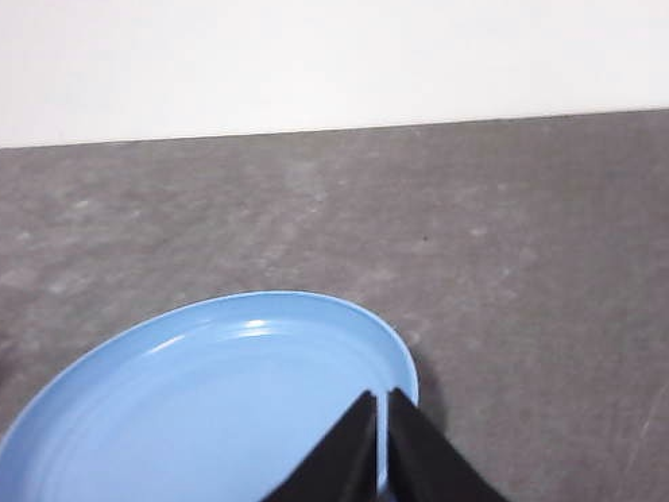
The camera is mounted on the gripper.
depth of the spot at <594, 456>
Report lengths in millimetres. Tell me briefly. The depth of the spot at <594, 456> is 261 millimetres.
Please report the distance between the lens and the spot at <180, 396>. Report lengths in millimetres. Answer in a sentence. The spot at <180, 396> appears at a camera distance of 350 millimetres.
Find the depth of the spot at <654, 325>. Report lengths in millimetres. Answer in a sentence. The estimated depth of the spot at <654, 325> from the camera is 332 millimetres.
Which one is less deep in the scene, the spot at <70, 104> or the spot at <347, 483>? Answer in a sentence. Comparing how far the spot at <70, 104> and the spot at <347, 483> are from the camera, the nearer is the spot at <347, 483>.
